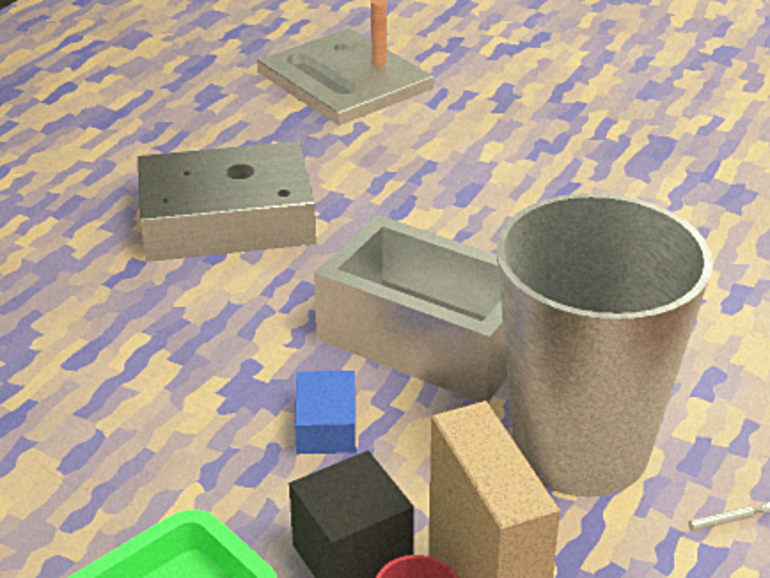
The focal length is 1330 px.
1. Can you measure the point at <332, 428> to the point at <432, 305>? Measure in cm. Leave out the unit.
7.2
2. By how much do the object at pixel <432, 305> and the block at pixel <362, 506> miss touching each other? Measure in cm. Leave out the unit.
8.2
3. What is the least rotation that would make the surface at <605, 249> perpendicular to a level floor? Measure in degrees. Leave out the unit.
7
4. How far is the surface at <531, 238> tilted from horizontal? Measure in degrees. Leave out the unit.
83
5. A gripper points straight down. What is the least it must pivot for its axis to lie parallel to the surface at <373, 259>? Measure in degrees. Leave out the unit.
0
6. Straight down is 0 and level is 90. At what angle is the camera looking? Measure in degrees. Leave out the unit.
53
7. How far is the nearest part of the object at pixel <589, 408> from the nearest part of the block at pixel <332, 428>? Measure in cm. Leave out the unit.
6.6
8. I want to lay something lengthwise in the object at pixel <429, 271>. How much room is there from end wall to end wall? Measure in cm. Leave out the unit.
7.6
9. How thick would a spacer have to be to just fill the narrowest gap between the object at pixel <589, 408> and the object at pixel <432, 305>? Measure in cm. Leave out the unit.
1.5
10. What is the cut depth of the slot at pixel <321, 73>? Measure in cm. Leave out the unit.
0.7
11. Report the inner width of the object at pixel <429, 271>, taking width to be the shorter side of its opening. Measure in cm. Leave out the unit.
4.0
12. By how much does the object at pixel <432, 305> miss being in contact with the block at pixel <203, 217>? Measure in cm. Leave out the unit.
4.5
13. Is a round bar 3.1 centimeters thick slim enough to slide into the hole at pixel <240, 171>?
No
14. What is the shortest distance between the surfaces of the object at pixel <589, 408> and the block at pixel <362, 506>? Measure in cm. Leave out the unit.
6.4
